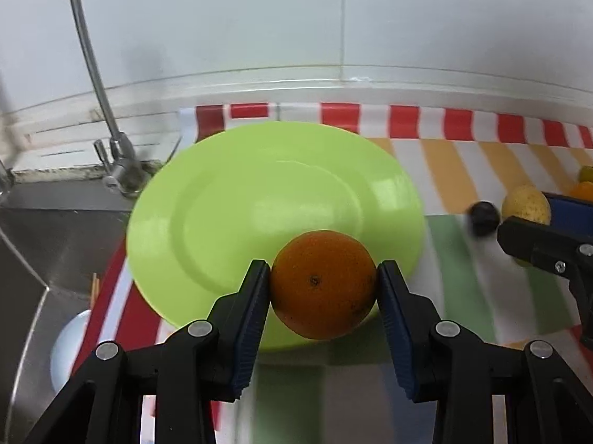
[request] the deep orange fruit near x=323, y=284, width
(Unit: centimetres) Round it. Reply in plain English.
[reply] The span of the deep orange fruit near x=323, y=284 from edge to edge is 4 cm.
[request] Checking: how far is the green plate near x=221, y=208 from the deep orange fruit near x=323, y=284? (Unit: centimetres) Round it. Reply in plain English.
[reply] Going straight from the green plate near x=221, y=208 to the deep orange fruit near x=323, y=284 covers 16 cm.
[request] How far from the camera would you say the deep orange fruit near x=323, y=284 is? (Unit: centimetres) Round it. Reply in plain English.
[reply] The deep orange fruit near x=323, y=284 has a depth from the camera of 11 cm.
